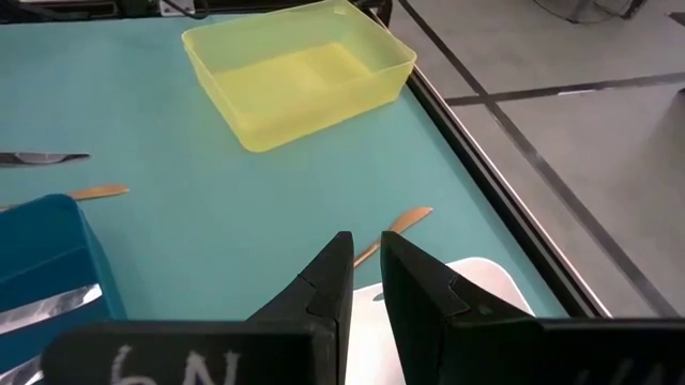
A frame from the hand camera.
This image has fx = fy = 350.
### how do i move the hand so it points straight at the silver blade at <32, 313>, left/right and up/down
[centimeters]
26.0 centimeters left and 13.7 centimeters down

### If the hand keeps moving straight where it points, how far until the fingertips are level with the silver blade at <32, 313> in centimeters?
13.0 centimeters

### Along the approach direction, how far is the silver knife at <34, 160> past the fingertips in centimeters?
26.4 centimeters

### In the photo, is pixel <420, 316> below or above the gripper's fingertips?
below

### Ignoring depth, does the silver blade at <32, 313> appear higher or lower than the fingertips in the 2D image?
lower

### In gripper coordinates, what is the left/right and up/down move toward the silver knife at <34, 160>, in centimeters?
34.2 centimeters left and 4.7 centimeters down

